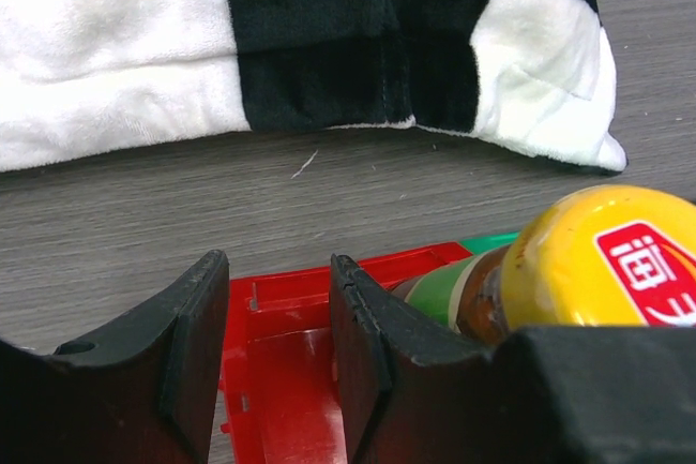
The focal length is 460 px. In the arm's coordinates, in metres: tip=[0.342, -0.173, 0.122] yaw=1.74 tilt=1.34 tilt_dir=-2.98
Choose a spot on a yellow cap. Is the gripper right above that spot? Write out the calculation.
Yellow cap: pixel (650, 234)
Going straight down, the gripper lands at: (272, 316)
Error right in the image ≈ 0.054 m
Error up in the image ≈ -0.023 m, after correcting for the viewing angle (in raw pixels, the point is above the landing spot)
Image right, in the arm's axes = (cos(yaw), sin(yaw)) = (cos(1.74), sin(1.74)) = (-0.168, 0.986)
Image up, in the arm's axes = (-sin(yaw), cos(yaw)) = (-0.986, -0.168)
Move = error right × image right + error up × image up = 0.054 × (-0.168, 0.986) + (-0.023) × (-0.986, -0.168) = (0.014, 0.057) m
Goal = tip + move = (0.342, -0.173) + (0.014, 0.057) = (0.356, -0.116) m
Distance to move = √(0.014² + 0.057²) = 0.059 m
Lined up (within 0.02 m)? 0.059 ≥ 0.02, so no
